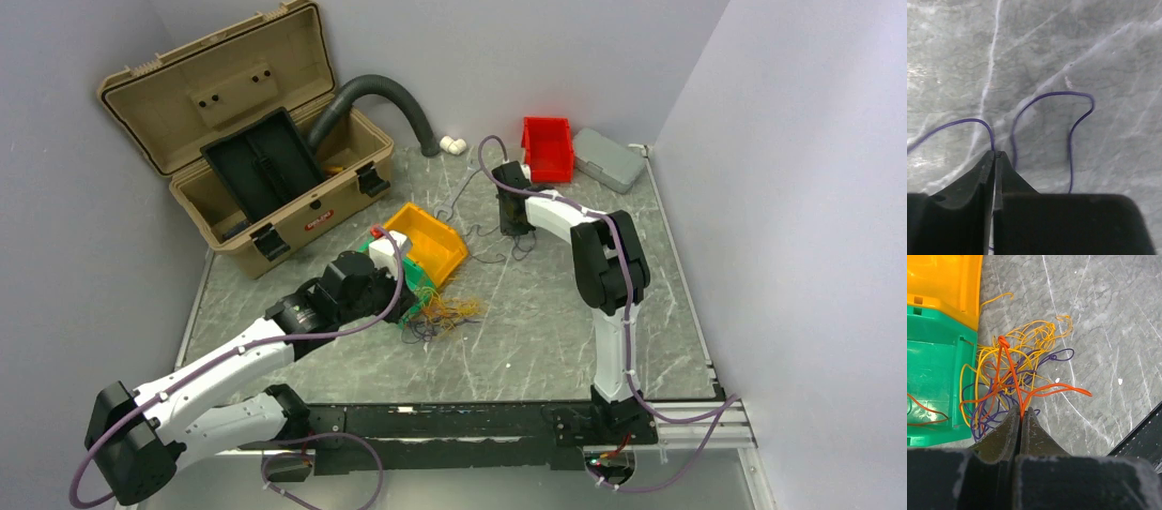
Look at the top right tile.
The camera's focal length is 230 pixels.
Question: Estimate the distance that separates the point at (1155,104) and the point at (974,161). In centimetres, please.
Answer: 12.7

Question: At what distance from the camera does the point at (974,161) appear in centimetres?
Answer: 15.0

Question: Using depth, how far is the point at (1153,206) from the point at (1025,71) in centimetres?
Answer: 14.8

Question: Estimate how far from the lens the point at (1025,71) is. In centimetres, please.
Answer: 13.9

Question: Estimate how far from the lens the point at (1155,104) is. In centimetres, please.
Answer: 16.5

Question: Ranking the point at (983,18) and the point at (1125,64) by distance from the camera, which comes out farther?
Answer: point at (1125,64)

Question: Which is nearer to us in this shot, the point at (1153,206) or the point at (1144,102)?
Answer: point at (1144,102)

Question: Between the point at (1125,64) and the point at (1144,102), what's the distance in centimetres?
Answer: 3.0

